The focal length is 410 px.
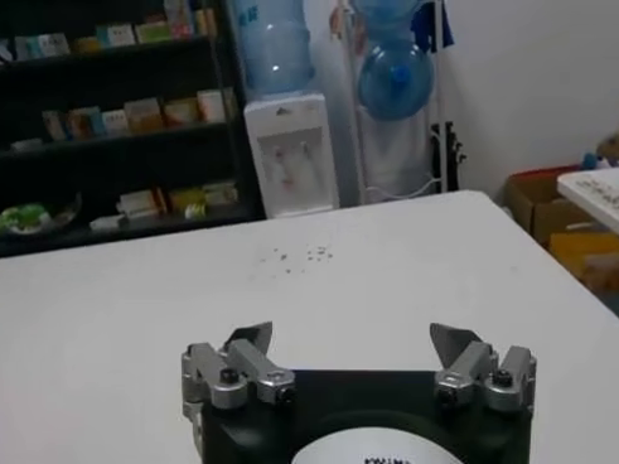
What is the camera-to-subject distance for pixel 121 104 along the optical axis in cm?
187.9

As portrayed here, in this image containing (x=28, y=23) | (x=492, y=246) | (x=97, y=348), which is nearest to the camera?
(x=97, y=348)

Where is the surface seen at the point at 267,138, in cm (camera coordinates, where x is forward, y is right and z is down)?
(153.5, -15.2, -34.6)

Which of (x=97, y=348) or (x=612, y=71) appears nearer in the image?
(x=97, y=348)

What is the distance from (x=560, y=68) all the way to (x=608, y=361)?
189.7 centimetres

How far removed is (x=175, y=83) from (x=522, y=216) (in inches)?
64.54

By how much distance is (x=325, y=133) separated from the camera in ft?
5.052

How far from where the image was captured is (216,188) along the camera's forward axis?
188.9cm

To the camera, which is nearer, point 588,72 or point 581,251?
point 581,251

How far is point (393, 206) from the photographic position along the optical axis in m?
0.701

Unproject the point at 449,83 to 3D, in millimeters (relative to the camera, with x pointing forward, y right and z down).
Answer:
(1816, 628, -664)

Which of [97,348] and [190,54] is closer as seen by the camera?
[97,348]

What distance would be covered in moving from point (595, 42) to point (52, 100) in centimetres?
241.1

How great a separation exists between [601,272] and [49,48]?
232.1 centimetres

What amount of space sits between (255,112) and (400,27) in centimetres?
61.7

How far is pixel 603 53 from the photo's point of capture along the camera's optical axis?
1759mm

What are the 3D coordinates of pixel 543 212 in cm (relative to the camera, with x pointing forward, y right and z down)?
(165.0, 97.1, -8.1)

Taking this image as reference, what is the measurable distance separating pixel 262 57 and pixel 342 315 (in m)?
1.298

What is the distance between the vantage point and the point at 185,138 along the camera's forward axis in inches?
74.77

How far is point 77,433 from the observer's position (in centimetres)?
36.9

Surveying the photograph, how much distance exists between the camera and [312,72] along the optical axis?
1.562 meters

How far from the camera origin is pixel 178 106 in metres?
1.765

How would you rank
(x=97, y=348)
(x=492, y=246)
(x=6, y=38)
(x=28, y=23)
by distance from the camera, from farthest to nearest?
(x=28, y=23)
(x=6, y=38)
(x=492, y=246)
(x=97, y=348)
